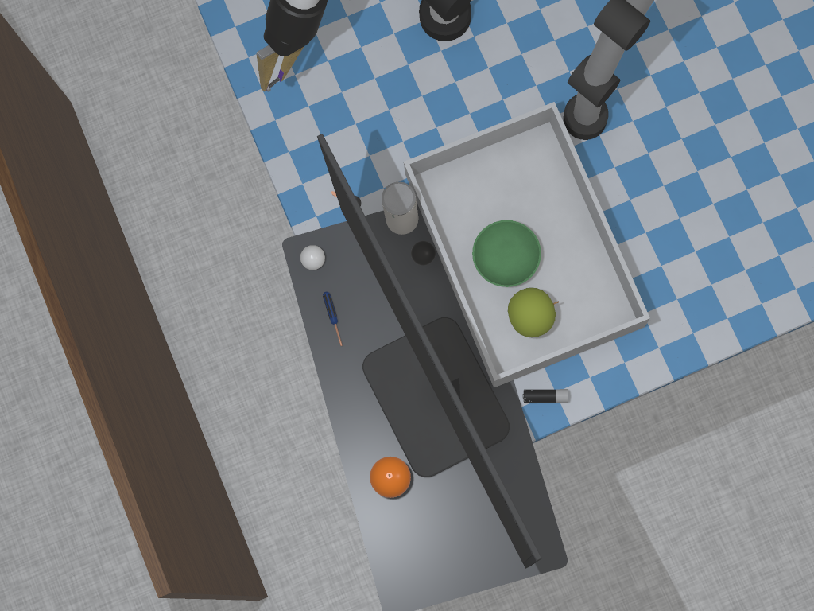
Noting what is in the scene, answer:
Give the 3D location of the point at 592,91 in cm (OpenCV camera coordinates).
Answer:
(28.0, -32.2, 227.9)

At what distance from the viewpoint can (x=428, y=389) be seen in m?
2.395

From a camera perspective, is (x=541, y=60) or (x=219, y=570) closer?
(x=541, y=60)

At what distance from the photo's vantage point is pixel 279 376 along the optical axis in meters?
3.279

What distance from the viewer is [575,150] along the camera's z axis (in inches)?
94.26

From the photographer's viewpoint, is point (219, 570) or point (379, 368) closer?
point (379, 368)

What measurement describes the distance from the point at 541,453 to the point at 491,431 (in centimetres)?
86.6

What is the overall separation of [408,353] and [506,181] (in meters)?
0.326

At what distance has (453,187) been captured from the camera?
2465 mm

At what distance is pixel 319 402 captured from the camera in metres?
3.264

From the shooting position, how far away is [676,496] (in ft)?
10.475

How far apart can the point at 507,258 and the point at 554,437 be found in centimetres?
88.4

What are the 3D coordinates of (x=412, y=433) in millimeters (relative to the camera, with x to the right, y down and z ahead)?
(9, 203, 2383)

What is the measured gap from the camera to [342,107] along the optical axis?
2504 millimetres

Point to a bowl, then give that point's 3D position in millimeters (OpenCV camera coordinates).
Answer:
[506,253], at (161, -84, 2436)

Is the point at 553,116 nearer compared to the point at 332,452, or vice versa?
the point at 553,116

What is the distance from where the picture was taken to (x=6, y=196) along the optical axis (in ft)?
7.502

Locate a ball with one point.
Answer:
(423, 253)

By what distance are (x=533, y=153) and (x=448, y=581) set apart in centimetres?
70.3
